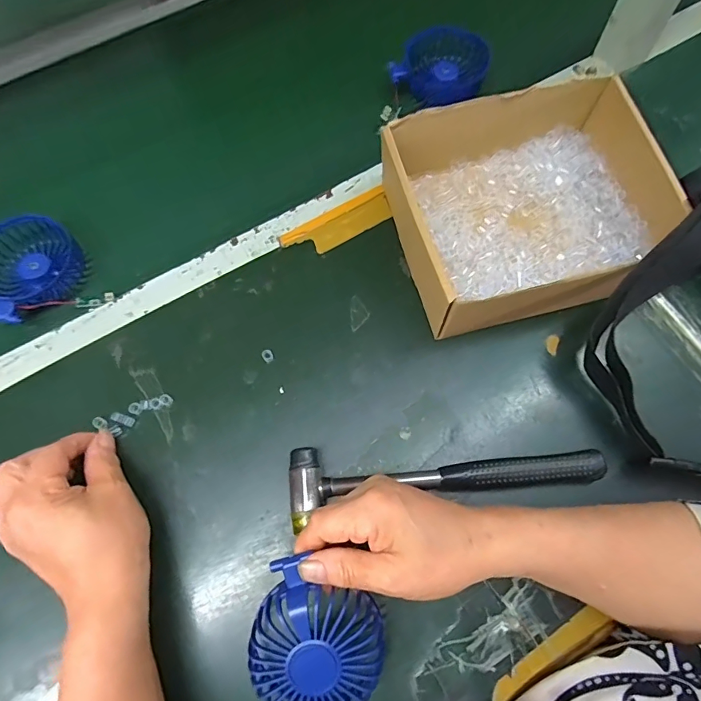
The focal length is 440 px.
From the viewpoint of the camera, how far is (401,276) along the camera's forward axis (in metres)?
0.397

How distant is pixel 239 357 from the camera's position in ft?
1.216

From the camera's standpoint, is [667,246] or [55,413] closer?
[667,246]

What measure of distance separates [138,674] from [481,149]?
1.589ft

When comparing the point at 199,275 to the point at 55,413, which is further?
the point at 199,275

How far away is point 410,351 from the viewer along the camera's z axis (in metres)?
0.372

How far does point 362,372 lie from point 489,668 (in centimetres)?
23.3

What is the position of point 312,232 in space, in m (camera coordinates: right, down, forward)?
(-0.035, -0.109, 0.417)

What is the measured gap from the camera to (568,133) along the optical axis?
0.419 meters

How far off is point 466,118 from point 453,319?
0.187 m

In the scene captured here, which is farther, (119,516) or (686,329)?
(686,329)

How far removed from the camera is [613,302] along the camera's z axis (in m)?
0.329

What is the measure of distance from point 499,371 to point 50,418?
0.369 metres

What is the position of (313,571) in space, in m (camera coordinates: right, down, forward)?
(-0.023, 0.139, 0.265)

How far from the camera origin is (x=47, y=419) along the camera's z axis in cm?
35.7

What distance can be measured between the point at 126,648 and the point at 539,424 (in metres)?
0.324

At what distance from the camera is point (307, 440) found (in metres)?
0.348

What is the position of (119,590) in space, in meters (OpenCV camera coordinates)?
(-0.142, 0.148, 0.264)

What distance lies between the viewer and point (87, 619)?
0.833ft

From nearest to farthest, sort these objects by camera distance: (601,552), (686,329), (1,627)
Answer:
(601,552) < (1,627) < (686,329)

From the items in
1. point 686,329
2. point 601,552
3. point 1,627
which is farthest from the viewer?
point 686,329

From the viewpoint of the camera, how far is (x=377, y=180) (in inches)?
17.40

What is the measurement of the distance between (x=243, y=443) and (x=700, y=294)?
16.34 inches
